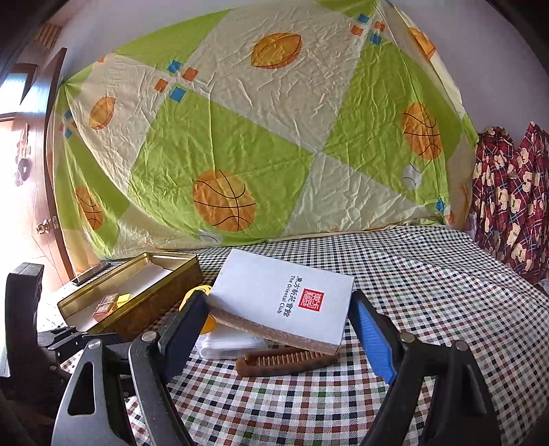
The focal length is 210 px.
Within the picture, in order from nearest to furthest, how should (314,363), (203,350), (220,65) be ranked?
1. (314,363)
2. (203,350)
3. (220,65)

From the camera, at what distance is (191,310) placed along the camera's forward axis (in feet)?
0.300

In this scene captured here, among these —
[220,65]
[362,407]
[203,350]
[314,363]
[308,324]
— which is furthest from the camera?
[220,65]

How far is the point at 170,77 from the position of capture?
1.283ft

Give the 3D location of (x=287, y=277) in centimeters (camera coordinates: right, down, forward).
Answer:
(0.5, 2.2, 11.2)

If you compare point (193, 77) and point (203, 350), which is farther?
point (193, 77)

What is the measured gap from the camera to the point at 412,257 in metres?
0.350

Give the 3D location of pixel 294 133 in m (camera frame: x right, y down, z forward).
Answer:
(0.039, -0.234, 0.440)

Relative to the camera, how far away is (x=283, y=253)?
1.519 feet

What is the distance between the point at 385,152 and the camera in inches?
17.20

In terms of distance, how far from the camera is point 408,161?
1.433 feet

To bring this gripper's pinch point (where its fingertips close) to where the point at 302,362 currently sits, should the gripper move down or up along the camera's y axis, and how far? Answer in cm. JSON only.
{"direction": "down", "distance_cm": 8.3}

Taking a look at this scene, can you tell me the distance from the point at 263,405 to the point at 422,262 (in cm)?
34.3

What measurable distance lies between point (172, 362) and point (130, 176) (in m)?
0.596

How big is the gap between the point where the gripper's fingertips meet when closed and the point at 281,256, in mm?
322

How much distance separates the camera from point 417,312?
213mm

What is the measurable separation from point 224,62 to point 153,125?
248 mm

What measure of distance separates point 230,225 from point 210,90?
35.1cm

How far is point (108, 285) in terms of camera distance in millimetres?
343

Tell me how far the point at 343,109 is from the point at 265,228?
34.9cm

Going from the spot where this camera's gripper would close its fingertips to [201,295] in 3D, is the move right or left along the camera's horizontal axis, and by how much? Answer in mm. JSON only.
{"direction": "left", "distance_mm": 42}

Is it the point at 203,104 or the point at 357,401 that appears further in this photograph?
the point at 203,104

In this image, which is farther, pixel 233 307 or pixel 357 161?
pixel 357 161

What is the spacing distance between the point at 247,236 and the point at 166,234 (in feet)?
0.815

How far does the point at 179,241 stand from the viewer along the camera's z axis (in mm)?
564

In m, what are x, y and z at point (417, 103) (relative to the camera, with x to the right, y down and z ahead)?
(0.373, -0.353, 0.385)

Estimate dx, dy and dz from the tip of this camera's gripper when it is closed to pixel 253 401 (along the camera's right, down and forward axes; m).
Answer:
(-0.022, 0.111, 0.017)
